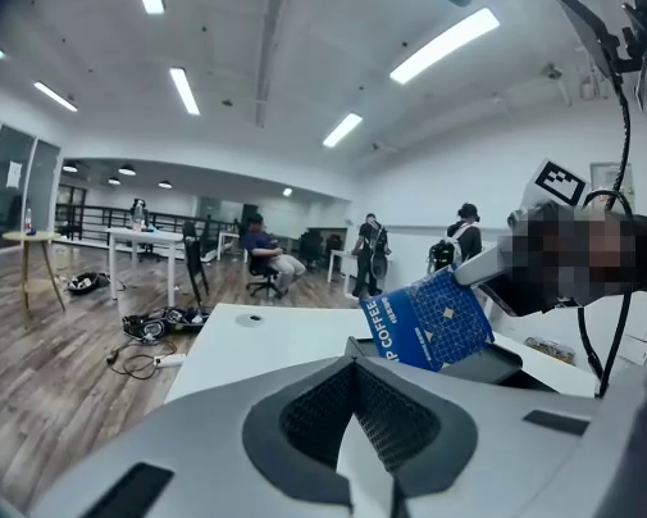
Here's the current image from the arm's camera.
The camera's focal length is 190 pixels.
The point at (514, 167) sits 5 ft from the camera.
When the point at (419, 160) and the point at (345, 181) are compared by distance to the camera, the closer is the point at (419, 160).
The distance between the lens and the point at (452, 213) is 8 ft.
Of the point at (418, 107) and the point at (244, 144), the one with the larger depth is the point at (244, 144).
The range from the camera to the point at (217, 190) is 14 ft.
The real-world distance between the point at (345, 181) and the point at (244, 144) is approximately 8 ft.
